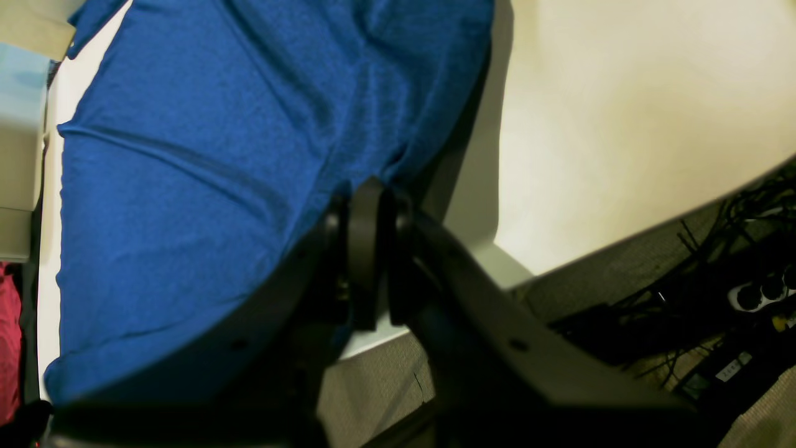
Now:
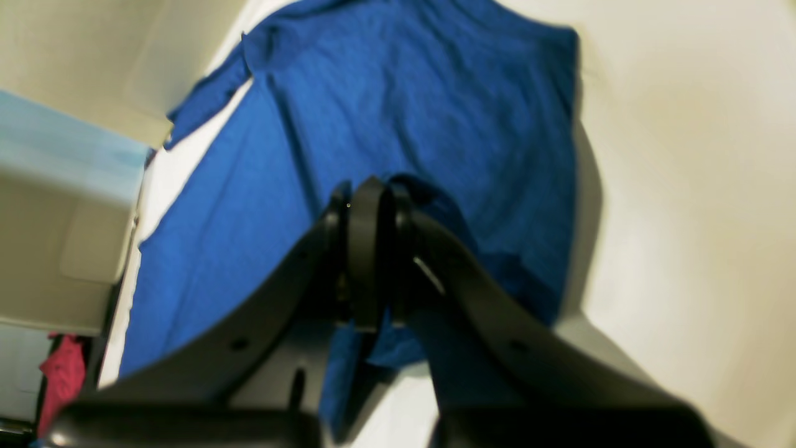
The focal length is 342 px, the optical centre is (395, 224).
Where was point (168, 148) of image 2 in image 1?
[72, 56]
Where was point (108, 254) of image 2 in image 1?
[21, 180]
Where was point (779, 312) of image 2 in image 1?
[604, 47]
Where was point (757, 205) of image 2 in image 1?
out of view
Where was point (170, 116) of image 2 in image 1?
[71, 19]
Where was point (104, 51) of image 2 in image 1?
out of view
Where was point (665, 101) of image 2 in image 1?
out of view
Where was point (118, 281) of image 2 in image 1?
[39, 207]
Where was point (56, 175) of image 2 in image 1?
out of view
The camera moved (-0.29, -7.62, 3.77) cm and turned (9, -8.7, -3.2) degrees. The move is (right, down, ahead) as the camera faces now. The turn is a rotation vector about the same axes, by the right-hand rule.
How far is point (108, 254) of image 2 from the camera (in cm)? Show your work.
Match in image 1: (21, 180)
Lens distortion: too large to triangulate
Depth ≈ 71.9 cm
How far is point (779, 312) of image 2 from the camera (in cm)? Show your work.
Match in image 1: (604, 47)
Lens distortion: too large to triangulate
Depth ≈ 10.4 cm
